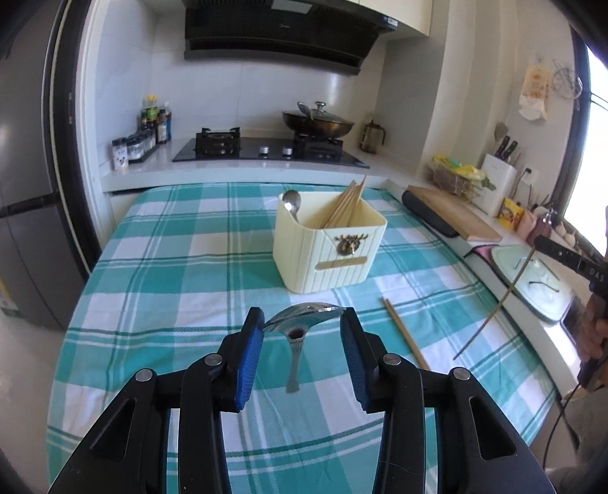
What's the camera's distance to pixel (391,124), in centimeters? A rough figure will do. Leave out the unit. 109
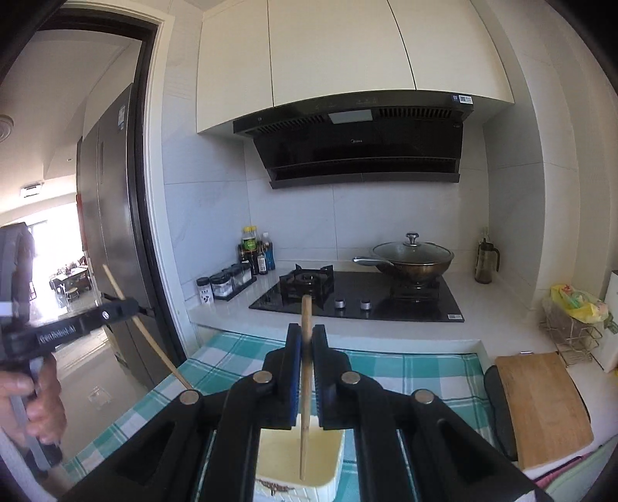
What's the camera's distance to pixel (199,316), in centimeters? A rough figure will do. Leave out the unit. 85
